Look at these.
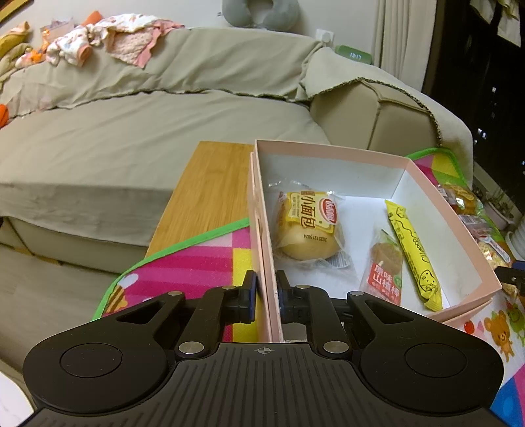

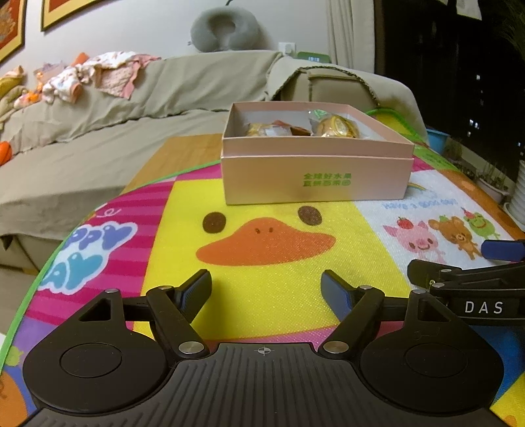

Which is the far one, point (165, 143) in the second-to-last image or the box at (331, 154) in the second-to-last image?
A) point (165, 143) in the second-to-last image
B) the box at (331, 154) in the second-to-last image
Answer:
A)
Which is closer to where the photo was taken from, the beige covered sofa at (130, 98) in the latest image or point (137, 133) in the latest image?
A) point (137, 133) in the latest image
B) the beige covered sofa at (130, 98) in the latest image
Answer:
A)
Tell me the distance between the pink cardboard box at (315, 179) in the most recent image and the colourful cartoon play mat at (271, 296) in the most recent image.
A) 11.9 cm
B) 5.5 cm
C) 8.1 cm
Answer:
A)
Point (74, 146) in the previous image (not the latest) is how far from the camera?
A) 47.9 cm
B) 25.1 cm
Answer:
A)
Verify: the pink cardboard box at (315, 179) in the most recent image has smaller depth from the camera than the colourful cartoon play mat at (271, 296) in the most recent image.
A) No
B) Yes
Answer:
A)
